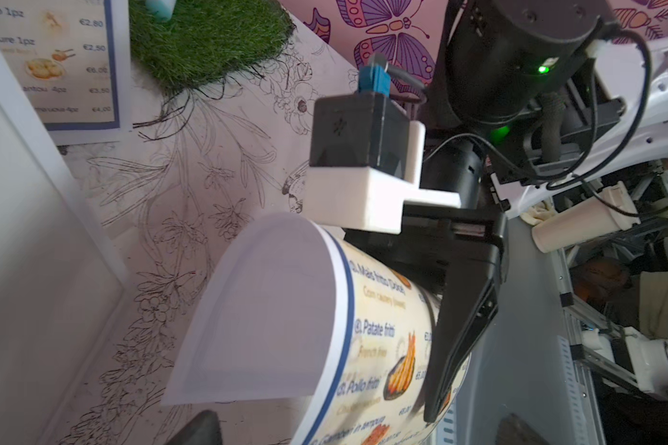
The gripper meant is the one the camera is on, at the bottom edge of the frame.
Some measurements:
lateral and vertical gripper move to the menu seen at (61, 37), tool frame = Left 21.1 centimetres, up 11.1 centimetres.
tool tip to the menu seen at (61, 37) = 31.4 centimetres.
